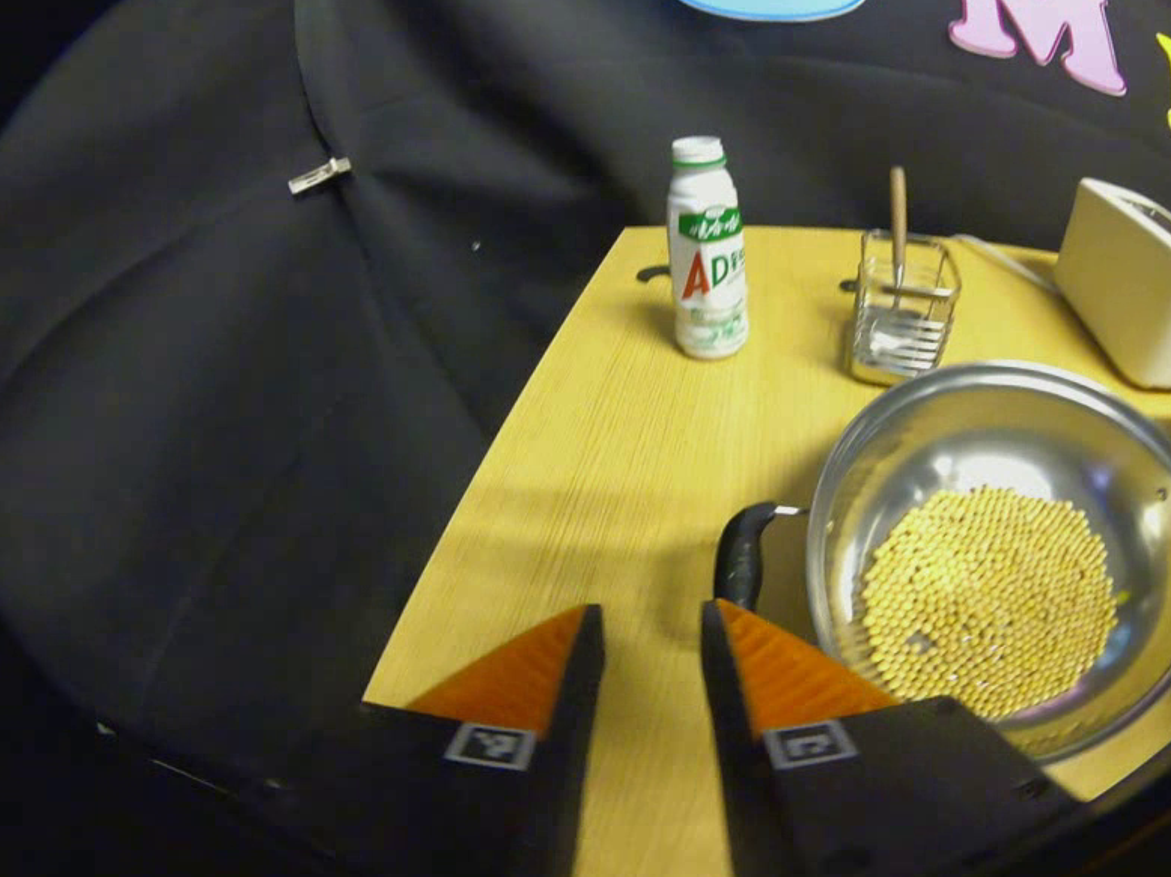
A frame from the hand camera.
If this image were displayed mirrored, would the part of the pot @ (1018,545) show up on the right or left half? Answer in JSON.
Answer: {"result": "left"}
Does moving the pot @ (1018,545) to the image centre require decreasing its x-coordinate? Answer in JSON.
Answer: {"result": "yes"}
